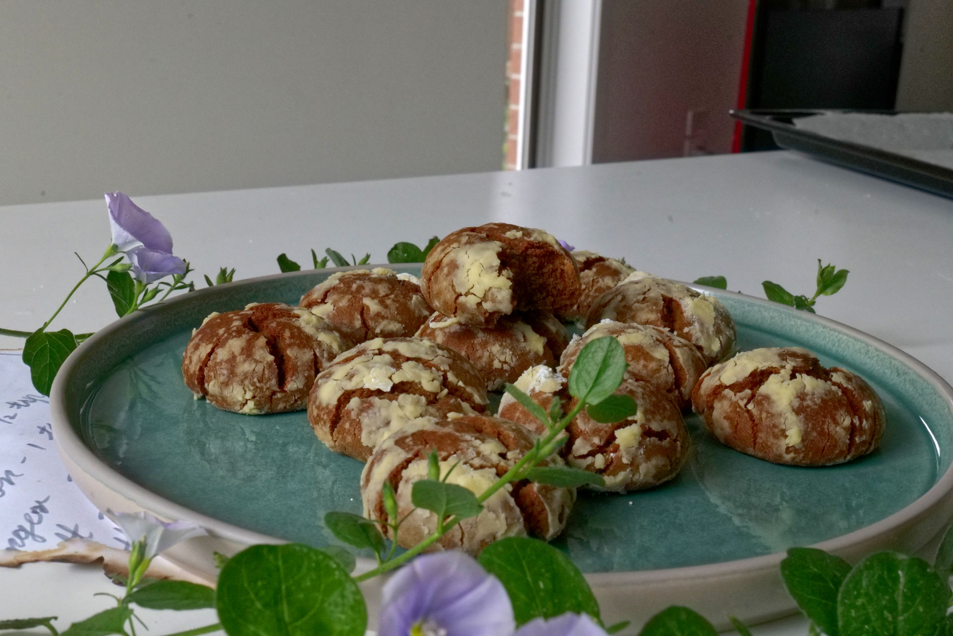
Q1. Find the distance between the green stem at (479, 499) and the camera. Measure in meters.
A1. 0.319 m

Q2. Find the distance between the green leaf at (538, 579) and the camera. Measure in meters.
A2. 0.300 m

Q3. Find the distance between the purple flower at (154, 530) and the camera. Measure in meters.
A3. 0.338 m

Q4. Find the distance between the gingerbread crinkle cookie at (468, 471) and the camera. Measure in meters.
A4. 0.382 m

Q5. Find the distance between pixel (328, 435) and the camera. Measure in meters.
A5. 0.456 m

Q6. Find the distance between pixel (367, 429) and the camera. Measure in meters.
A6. 0.446 m

